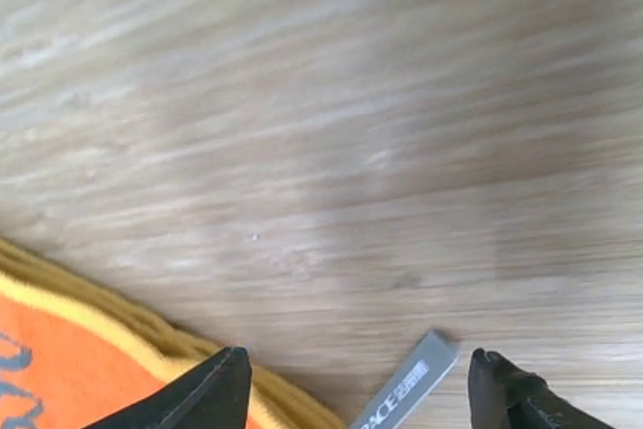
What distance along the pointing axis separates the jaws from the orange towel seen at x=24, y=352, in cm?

about 6.2 centimeters

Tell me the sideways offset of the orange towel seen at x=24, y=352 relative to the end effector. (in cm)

left: 14.2 centimeters

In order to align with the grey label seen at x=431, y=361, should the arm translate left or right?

right

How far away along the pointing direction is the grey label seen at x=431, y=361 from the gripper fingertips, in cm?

about 2.2 centimeters

